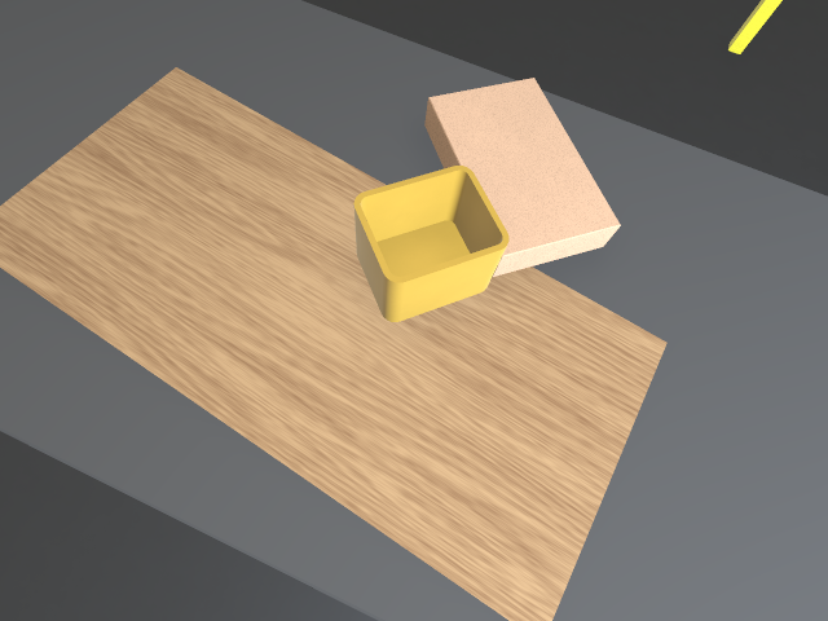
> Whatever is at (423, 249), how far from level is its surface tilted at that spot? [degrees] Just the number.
0
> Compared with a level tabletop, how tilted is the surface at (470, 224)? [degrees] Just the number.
90
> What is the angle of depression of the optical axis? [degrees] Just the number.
66
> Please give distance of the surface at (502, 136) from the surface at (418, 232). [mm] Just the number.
115
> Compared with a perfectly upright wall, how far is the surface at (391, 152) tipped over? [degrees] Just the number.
90
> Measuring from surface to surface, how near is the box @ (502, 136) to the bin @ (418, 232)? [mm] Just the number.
4
